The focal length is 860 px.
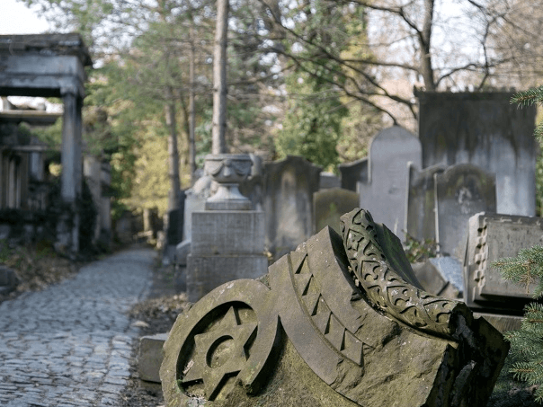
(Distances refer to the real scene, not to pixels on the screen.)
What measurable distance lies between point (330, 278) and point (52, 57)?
19.8 metres

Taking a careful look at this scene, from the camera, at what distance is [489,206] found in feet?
34.0

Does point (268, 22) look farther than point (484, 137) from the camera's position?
Yes

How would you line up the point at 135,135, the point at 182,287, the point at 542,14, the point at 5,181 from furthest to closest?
the point at 135,135 > the point at 5,181 > the point at 542,14 > the point at 182,287

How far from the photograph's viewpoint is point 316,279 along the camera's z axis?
13.1 feet

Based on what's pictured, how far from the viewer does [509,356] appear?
4.23 metres

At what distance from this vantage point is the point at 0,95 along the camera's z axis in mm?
23515

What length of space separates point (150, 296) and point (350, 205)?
380cm

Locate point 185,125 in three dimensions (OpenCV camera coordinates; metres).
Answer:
(-3.26, -2.97, 32.37)

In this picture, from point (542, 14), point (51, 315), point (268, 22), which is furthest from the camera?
point (542, 14)

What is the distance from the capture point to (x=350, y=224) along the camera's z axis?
13.4ft

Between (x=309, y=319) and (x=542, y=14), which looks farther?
(x=542, y=14)

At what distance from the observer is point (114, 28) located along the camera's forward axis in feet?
66.2

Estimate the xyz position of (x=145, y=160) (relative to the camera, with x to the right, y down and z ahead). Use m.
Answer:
(-5.79, -1.98, 39.04)

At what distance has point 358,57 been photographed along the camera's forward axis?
924 inches

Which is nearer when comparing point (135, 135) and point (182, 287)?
point (182, 287)

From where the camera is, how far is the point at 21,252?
1829cm

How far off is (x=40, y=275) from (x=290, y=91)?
9.47 m

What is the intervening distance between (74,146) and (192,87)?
18.7 feet

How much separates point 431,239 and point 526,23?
12.7 meters

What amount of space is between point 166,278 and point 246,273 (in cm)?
742

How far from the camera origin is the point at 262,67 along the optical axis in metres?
25.8

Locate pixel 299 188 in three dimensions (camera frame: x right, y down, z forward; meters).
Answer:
(0.42, -0.23, 12.77)
